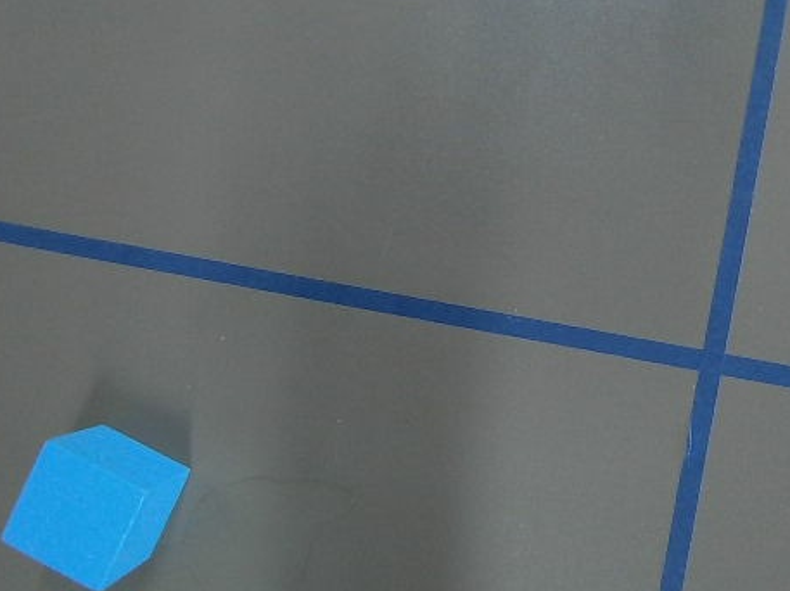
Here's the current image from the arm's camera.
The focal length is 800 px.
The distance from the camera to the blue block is 13.2 in.
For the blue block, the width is 2.5 in.
